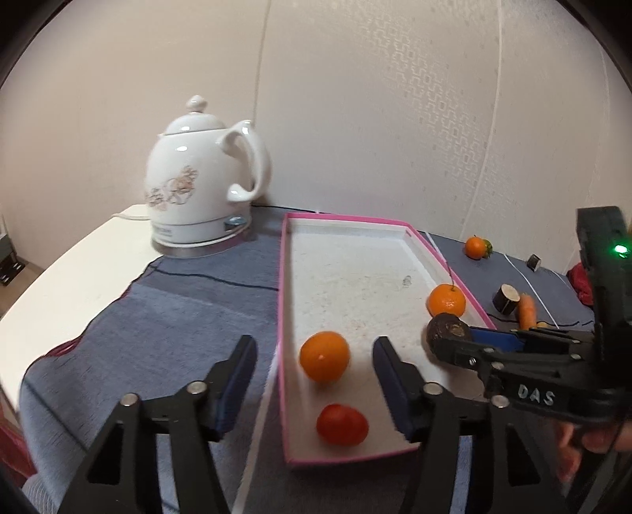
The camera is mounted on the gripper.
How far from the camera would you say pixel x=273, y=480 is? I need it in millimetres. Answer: 98 millimetres
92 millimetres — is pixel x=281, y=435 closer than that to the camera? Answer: no
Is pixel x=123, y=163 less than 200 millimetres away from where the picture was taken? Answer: no
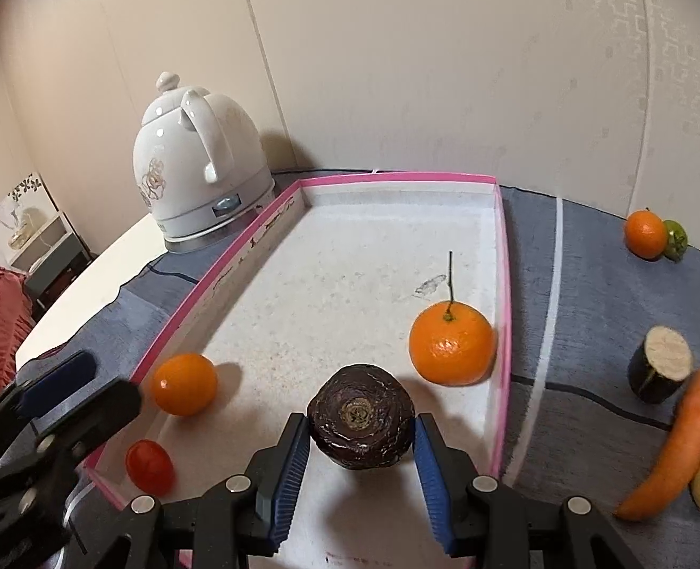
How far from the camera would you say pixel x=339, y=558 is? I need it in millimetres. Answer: 93 millimetres
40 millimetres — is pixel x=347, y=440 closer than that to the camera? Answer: no
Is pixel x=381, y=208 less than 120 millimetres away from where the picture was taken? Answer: no
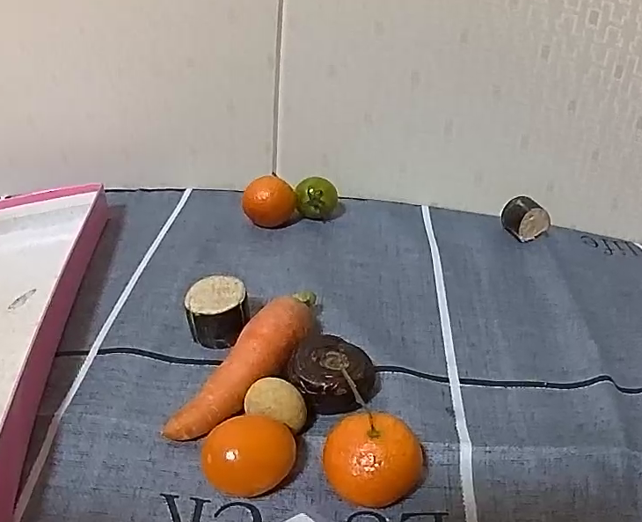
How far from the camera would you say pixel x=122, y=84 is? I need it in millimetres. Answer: 412 millimetres
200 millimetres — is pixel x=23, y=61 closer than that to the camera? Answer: no
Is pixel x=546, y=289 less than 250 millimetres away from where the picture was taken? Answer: no
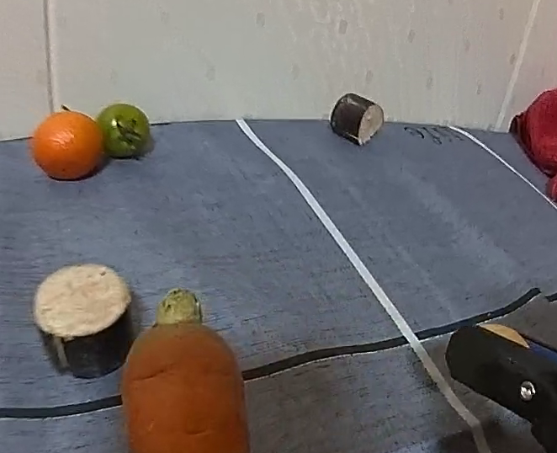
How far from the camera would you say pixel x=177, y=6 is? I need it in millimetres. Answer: 296 millimetres
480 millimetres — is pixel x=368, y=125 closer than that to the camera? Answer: yes
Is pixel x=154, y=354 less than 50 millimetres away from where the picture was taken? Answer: no
